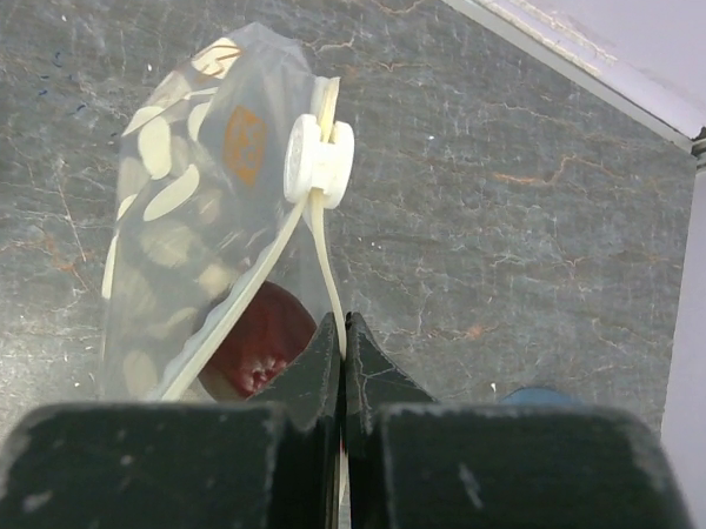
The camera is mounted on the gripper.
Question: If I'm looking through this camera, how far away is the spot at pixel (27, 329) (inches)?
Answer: About 12.9 in from the camera.

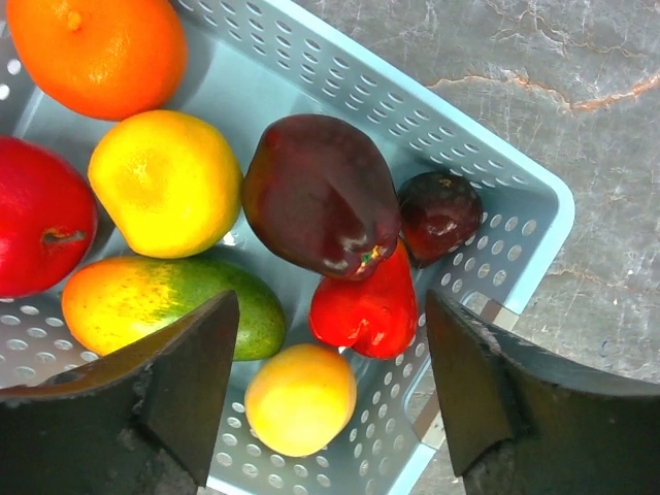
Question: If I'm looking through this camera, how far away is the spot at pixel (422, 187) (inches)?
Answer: About 9.1 in from the camera.

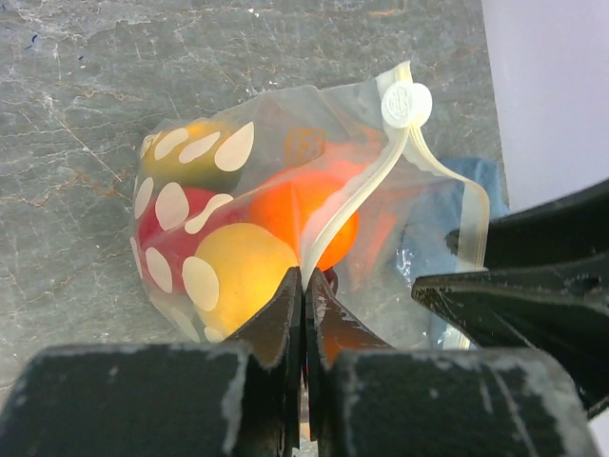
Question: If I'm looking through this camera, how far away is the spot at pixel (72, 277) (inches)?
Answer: About 11.2 in from the camera.

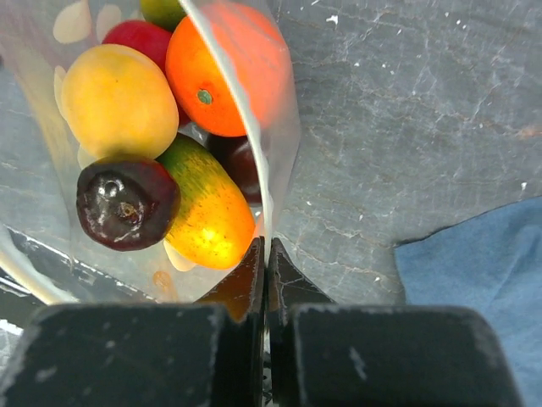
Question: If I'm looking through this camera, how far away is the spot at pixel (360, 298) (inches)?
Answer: About 15.2 in from the camera.

